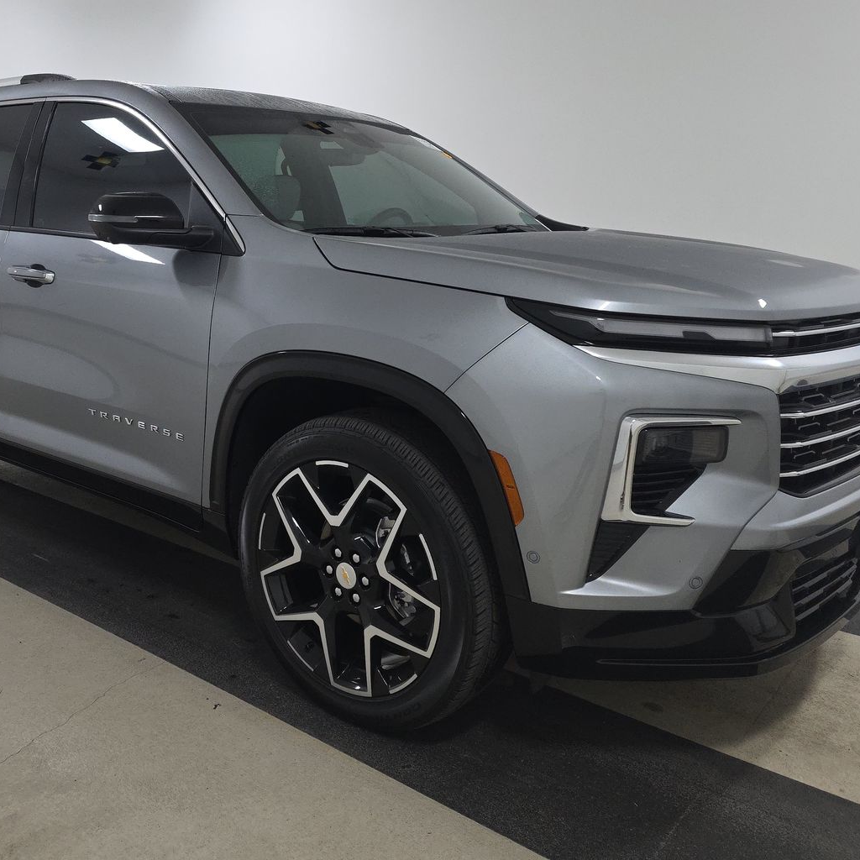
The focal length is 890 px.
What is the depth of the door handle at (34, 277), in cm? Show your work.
Edges: (8, 275), (55, 275)
Actual size: about 15.8 cm
Size in pixels = 55 - 8 = 47 px
Distance from the camera = focal length * actual size / size in pixels = 890 * 15.8 / 47 = 299.2 cm
